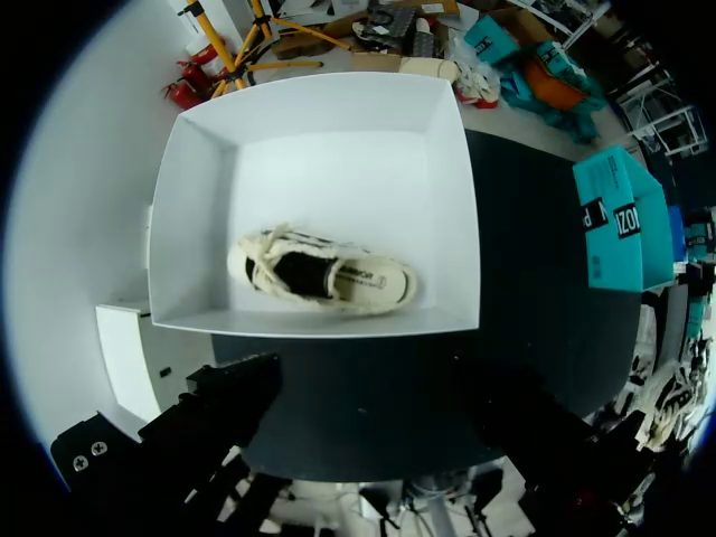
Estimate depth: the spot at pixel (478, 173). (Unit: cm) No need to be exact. Depth: 35 centimeters.
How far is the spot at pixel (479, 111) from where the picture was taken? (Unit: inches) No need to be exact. Roughly 43 inches.
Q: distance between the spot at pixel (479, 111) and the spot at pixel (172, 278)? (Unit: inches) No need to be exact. I'd say 65 inches.
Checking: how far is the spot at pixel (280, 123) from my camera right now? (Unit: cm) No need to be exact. 29 centimeters.
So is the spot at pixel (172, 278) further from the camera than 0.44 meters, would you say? no
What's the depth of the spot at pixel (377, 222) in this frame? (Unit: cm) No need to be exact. The camera is 34 centimeters from the spot at pixel (377, 222).
